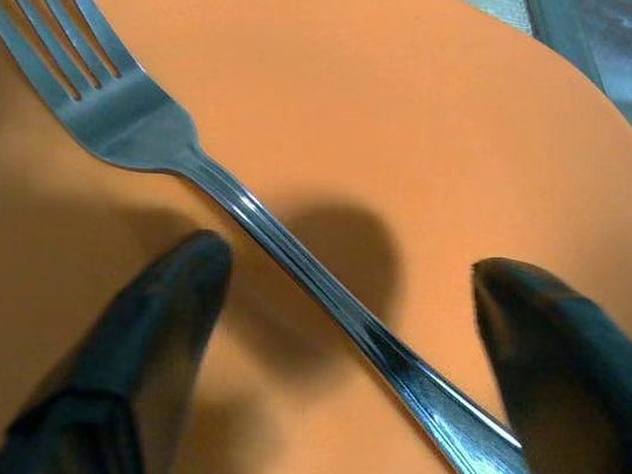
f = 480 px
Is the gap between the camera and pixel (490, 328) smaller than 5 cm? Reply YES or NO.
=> NO.
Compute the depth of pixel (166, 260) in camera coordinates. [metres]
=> 0.086 m.
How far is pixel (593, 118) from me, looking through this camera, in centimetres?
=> 15.6 cm.
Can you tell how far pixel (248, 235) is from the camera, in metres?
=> 0.114 m.
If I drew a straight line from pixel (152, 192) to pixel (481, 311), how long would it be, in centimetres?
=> 7.9 cm.
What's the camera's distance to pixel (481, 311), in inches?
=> 3.8 in.
